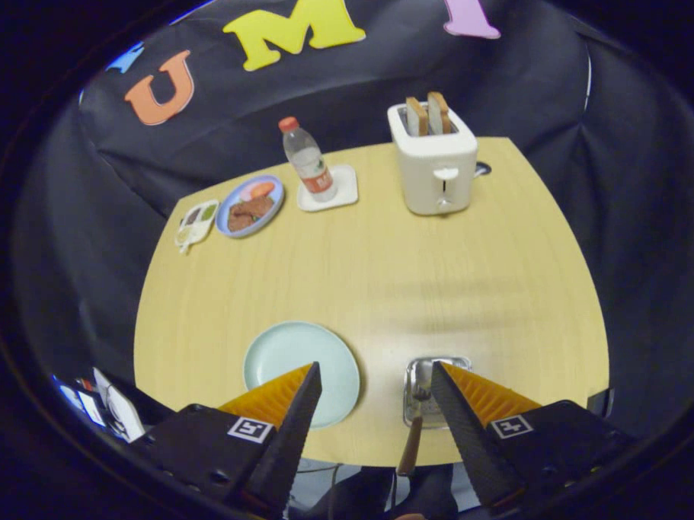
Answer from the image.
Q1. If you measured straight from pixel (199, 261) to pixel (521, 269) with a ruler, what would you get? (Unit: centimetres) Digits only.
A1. 70.8

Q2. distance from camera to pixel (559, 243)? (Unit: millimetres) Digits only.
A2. 329

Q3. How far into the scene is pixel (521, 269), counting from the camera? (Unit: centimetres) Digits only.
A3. 33.5

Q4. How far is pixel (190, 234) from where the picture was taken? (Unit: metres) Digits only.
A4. 0.589

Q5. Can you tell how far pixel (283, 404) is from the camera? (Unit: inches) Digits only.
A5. 3.6

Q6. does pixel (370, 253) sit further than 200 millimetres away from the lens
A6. yes

